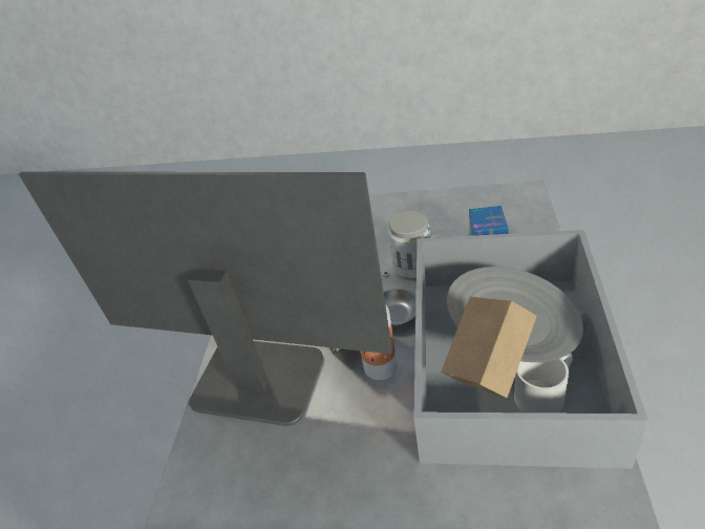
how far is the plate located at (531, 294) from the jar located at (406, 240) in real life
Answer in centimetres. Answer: about 25.7 cm
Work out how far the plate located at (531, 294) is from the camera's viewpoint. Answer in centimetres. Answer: about 100.1 cm
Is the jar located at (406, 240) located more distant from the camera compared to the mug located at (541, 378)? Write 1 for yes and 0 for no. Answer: 1
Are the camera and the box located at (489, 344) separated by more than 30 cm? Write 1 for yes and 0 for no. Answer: 1
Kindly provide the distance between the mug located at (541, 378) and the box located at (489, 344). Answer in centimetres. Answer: about 20.7 cm
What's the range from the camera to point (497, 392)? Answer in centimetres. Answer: about 78.7 cm
